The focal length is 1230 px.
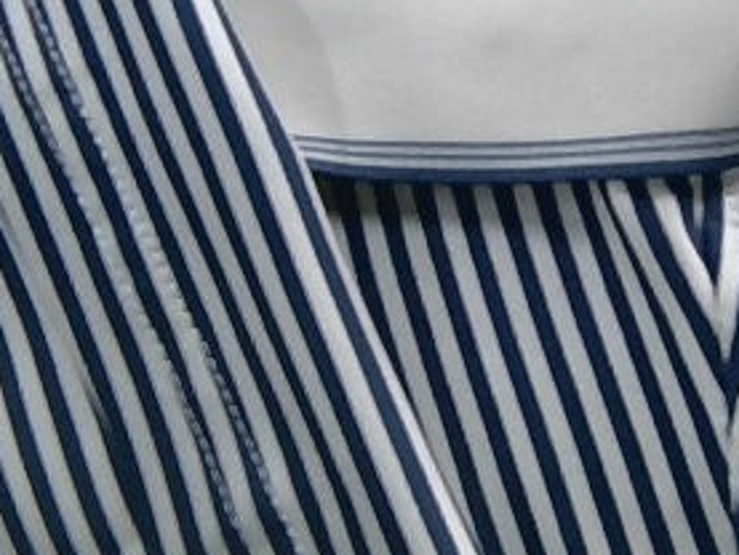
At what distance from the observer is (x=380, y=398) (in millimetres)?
179

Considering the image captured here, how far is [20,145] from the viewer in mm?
202

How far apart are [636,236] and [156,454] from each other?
0.079 meters

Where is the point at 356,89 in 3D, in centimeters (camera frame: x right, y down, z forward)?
(-0.2, -2.9, 19.4)

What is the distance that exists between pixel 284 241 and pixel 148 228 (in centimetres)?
2.4

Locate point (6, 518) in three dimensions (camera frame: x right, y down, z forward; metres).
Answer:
(-0.055, 0.037, 0.196)

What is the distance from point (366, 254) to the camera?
0.634ft

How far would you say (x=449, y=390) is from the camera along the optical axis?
0.609 ft

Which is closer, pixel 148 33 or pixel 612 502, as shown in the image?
pixel 612 502

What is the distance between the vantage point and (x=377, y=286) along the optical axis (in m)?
0.192

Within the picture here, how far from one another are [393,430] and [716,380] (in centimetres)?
4.7

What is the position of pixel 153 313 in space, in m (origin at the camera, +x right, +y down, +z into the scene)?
(-0.033, 0.006, 0.194)

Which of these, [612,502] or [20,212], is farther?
[20,212]

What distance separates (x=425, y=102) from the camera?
0.623 ft

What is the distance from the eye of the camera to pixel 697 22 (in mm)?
177

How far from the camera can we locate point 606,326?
7.07 inches

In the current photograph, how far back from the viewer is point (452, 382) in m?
0.186

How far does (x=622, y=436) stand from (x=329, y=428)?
4.3 centimetres

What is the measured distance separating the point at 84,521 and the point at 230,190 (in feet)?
0.181

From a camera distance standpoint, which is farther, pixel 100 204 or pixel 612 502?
pixel 100 204
